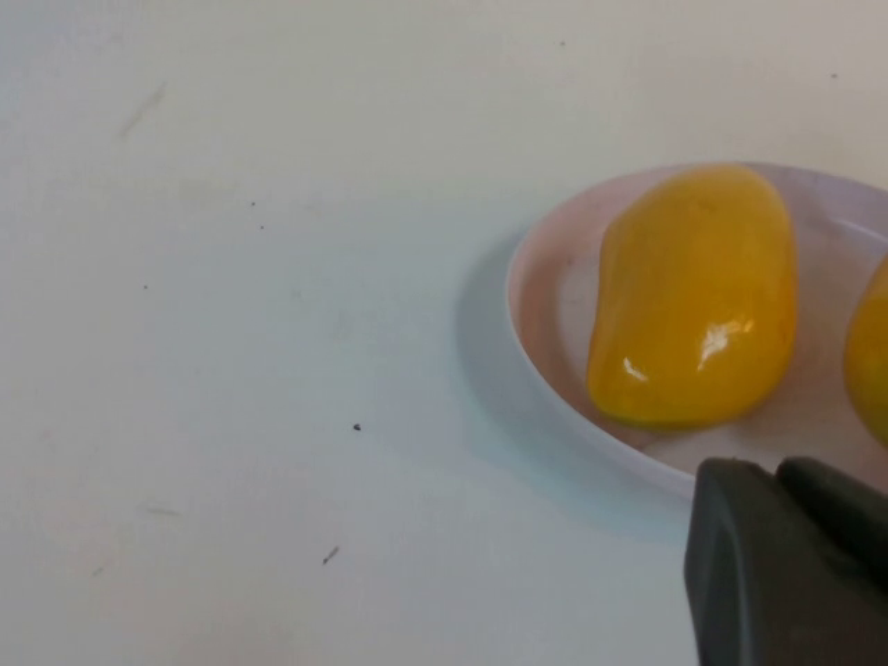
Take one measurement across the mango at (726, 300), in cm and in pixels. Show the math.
Actual size ≈ 6.1 cm
Opposite edges: (599, 286), (796, 308)
Size in the image = √((796 - 599)² + (308 - 286)²) = 198 px
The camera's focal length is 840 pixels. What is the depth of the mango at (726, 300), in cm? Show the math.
Depth = focal length × actual size / size in the image = 840 × 6.1 / 198 = 25.9 cm
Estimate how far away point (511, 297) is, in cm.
30.8
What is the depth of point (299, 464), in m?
0.27
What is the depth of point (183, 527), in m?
0.26
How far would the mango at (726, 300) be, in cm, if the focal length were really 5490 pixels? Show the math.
Depth = focal length × actual size / size in the image = 5490 × 6.1 / 198 = 169.1 cm
